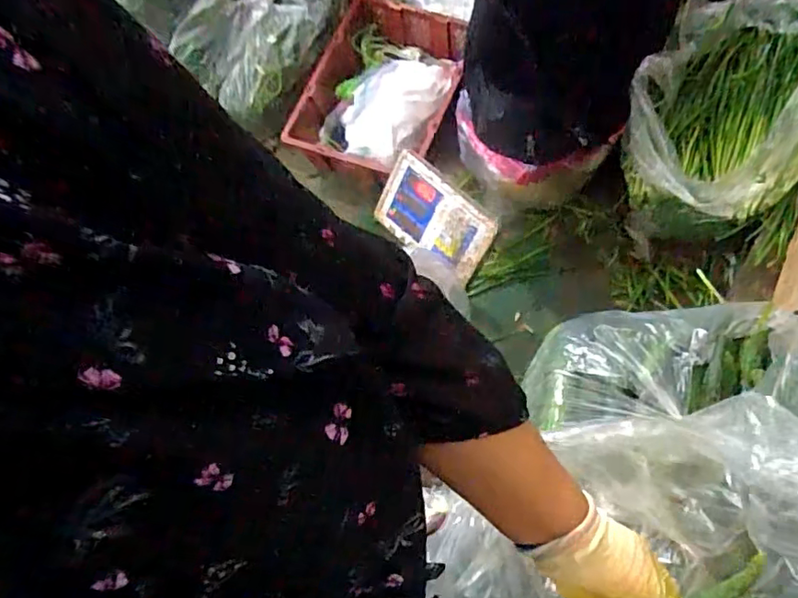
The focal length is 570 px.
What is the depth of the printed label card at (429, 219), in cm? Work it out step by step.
Endpoints: (384, 185), (481, 263)
Real size: about 22.8 cm
Size in pixels = sqrt((481 - 384)^2 + (263 - 185)^2) = 124 px
Depth = focal length * real size / size in pixels = 570 * 22.8 / 124 = 104.8 cm
